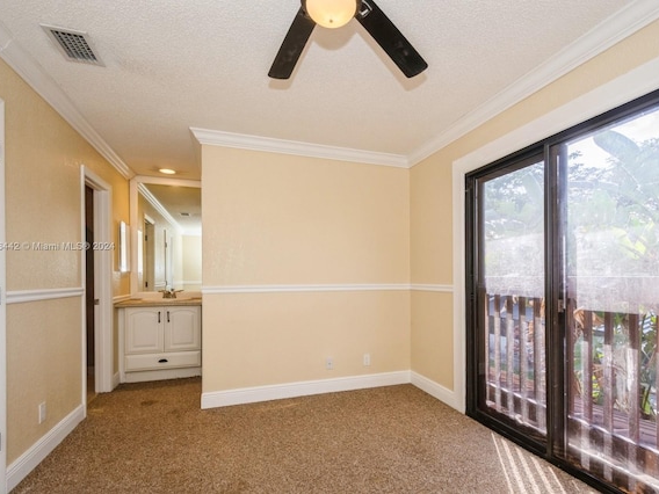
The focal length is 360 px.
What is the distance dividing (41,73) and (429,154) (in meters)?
3.08

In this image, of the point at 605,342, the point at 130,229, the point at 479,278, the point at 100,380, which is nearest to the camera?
the point at 605,342

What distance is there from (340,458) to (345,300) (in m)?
1.61

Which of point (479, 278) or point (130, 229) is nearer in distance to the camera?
point (479, 278)

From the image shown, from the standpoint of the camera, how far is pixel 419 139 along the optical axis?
341 cm

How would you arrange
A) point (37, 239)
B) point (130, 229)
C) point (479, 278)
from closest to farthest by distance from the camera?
point (37, 239) < point (479, 278) < point (130, 229)

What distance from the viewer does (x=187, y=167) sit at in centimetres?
430

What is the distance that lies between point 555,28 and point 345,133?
5.86ft

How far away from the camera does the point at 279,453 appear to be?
236 cm

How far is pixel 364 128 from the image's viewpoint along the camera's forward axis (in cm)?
316

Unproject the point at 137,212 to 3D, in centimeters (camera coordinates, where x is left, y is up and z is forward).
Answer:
(242, 43, 457)

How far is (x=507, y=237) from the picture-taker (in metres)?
2.68

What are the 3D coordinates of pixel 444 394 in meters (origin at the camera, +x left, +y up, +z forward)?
(-1.05, -1.34, 3.21)

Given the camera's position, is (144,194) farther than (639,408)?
Yes

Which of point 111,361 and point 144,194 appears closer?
point 111,361

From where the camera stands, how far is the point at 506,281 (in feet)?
8.82

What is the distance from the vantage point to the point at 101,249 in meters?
3.64

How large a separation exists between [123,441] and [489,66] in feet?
11.6

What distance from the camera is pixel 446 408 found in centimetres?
308

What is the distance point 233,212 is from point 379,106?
5.31 ft

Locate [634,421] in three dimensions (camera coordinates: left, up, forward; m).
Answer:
(-1.59, -0.91, 1.82)

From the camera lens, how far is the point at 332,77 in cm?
234

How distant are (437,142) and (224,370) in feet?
9.48
